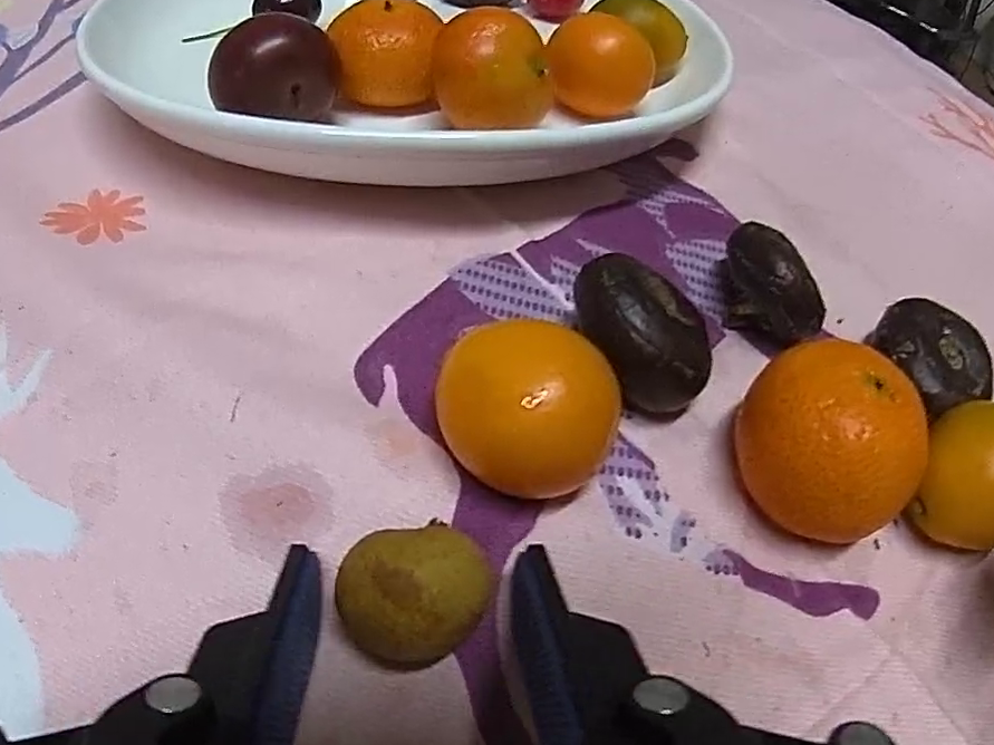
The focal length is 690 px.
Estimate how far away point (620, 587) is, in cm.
12.9
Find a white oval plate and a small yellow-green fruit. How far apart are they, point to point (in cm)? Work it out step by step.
White oval plate: at (134, 45), depth: about 23.2 cm
Small yellow-green fruit: at (413, 597), depth: about 10.8 cm
Difference in the image plane: about 20.6 cm
Depth difference = 23.2 - 10.8 = 12.4 cm
Straight-line distance = sqrt(difference in the image plane^2 + depth difference^2) = sqrt(20.6^2 + 12.4^2) = 24.0 cm
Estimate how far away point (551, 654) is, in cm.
9.0
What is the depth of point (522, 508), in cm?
13.9
